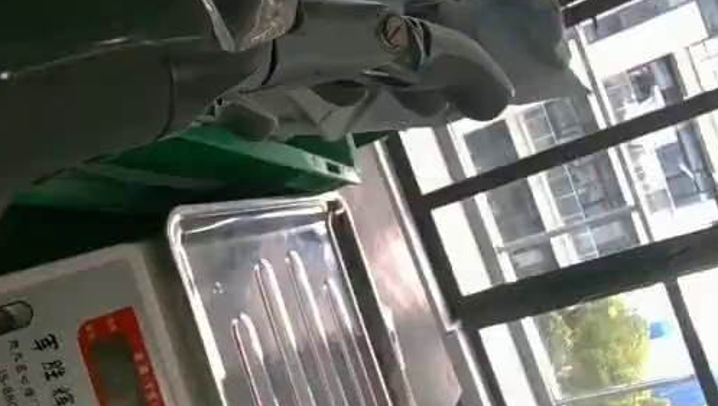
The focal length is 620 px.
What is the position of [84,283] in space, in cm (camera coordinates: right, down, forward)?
(-12.9, 3.8, 28.5)

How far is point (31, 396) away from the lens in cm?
26.2

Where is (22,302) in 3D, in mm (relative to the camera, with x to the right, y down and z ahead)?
(-151, 45, 270)

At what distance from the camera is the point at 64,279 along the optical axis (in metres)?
0.281

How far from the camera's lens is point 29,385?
26.3cm

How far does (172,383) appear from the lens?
29.4cm

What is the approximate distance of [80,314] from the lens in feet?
0.923

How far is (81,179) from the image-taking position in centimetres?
31.9

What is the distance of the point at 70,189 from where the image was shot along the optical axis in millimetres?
323

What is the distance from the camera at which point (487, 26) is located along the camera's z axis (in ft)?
0.970

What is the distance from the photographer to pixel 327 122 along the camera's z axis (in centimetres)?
31.0
